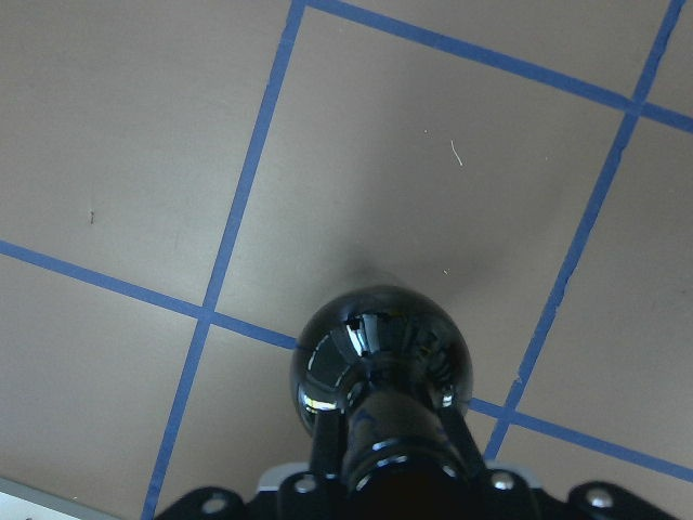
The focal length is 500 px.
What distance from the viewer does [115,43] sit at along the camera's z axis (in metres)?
0.353

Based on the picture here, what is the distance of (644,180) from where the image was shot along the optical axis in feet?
1.147

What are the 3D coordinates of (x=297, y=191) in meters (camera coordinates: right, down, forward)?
(-0.039, -0.049, 0.363)

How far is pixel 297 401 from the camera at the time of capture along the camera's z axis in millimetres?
193

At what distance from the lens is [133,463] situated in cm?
40.5

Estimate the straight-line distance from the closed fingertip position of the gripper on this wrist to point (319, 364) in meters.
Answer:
0.039

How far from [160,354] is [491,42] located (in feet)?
1.090

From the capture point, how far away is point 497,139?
35.0 cm

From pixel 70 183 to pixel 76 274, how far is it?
0.226ft

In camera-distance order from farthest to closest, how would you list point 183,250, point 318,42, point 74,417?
point 74,417, point 183,250, point 318,42

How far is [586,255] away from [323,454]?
0.295 meters

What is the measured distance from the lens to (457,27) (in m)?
0.340

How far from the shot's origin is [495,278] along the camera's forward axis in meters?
0.366

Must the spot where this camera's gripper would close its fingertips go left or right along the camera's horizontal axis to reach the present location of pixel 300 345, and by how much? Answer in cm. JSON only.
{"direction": "left", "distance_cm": 3.2}

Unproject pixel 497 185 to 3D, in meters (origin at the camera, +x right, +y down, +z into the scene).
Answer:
(0.104, -0.052, 0.355)

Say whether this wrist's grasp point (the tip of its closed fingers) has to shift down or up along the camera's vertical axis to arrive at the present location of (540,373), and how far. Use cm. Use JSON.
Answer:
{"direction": "down", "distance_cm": 2.7}

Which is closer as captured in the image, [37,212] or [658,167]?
[658,167]

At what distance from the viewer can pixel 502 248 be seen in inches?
14.26

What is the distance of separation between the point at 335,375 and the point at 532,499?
0.086 meters

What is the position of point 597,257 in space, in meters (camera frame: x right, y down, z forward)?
(0.177, -0.001, 0.360)

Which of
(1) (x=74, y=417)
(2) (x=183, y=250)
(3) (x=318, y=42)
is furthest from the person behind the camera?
(1) (x=74, y=417)

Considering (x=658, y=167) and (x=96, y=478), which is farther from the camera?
(x=96, y=478)

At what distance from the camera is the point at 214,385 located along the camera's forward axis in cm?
39.0

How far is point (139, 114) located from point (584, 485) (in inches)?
14.07

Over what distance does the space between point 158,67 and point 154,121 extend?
0.038 metres

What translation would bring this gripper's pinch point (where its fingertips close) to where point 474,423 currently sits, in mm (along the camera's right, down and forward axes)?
(83, 67, 224)
